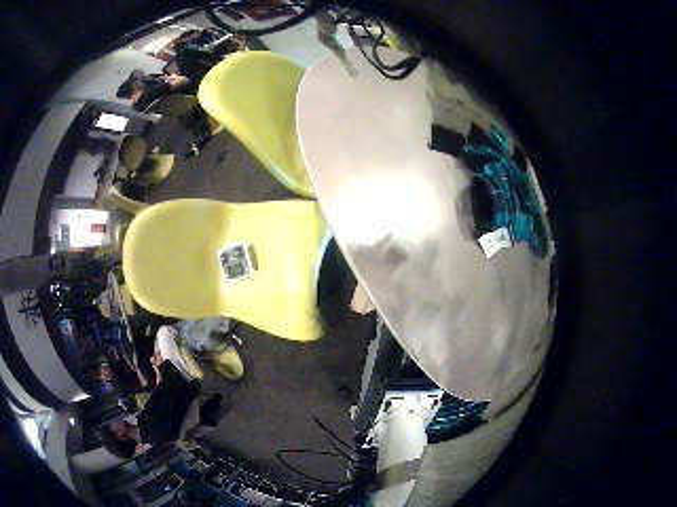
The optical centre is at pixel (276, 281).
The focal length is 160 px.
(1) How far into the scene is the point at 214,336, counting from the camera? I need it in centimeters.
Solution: 103.4
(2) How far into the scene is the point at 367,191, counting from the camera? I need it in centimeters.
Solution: 15.8
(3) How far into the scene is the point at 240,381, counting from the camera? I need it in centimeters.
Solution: 141.1
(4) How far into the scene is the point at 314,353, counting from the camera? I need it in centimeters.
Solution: 104.8
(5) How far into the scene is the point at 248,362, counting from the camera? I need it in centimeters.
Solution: 132.6
